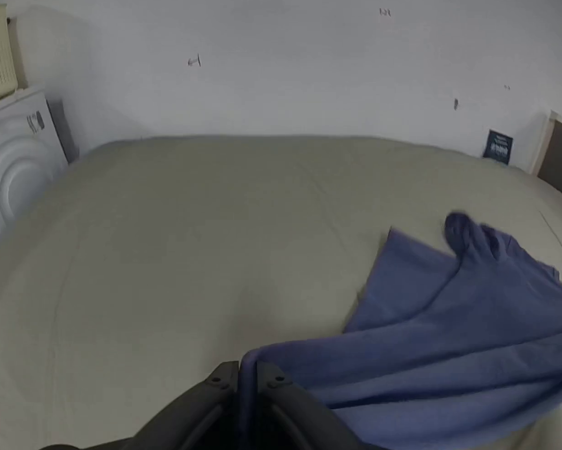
What is the distance between the camera and the surface at (x=433, y=233)? Use millimetres. 415 mm
From where this photo was taken, how far away is the surface at (x=472, y=197)? Use millimetres. 551 mm
what is distance between the surface at (x=230, y=278) and the surface at (x=433, y=233)
Use millimetres. 356 mm
Which is nearer to the camera, would you say: the surface at (x=277, y=407) or the surface at (x=152, y=175)? the surface at (x=277, y=407)
Can you tell how far the surface at (x=230, y=278) is from the camera? Use millimetres. 322 mm
Find the depth of the surface at (x=111, y=438). Use millimetres. 149 mm
